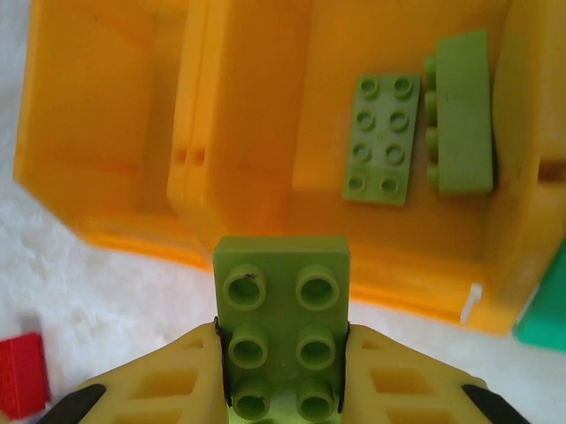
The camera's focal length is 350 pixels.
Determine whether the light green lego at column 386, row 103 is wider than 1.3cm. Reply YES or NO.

YES

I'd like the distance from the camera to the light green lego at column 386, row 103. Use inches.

6.6in

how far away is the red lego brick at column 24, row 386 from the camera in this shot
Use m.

0.278m

